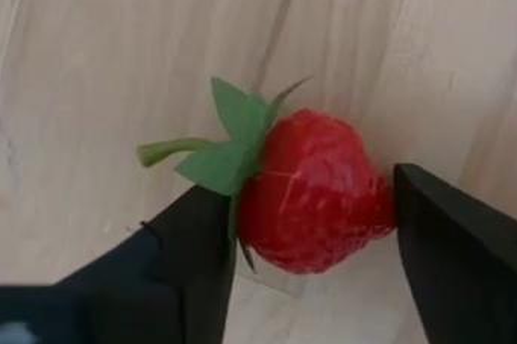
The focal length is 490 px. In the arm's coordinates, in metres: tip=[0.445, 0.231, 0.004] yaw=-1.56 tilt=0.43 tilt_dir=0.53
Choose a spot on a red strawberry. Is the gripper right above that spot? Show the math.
Red strawberry: at (303, 209)
Going straight down, the gripper lands at: (315, 184)
Error right in the image ~ 0.000 m
Error up in the image ~ -0.001 m
Image right, in the arm's axes = (cos(yaw), sin(yaw)) = (cos(-1.56), sin(-1.56)) = (0.011, -1.000)
Image up, in the arm's axes = (-sin(yaw), cos(yaw)) = (1.000, 0.011)
Move = error right * image right + error up * image up = 0.000 * (0.011, -1.000) + (-0.001) * (1.000, 0.011) = (-0.001, 0.000) m
Goal = tip + move = (0.445, 0.231) + (-0.001, 0.000) = (0.444, 0.231) m
Distance to move = sqrt((-0.001)**2 + 0.000**2) = 0.001 m
Lined up (within 0.02 m)? 0.001 < 0.02, so yes
